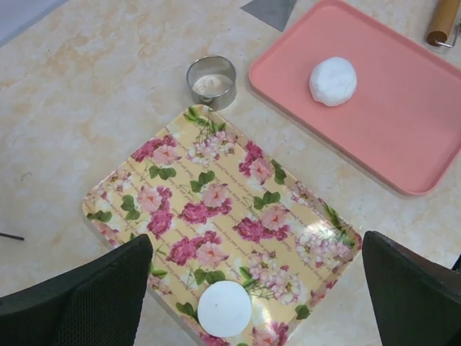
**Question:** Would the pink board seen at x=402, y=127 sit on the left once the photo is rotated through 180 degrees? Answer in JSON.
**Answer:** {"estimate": "yes"}

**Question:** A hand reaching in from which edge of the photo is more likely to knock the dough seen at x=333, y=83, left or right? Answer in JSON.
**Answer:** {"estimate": "right"}

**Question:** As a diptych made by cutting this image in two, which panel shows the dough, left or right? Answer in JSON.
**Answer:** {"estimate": "right"}

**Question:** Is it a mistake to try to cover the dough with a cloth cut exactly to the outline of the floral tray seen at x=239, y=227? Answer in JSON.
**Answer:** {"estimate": "no"}

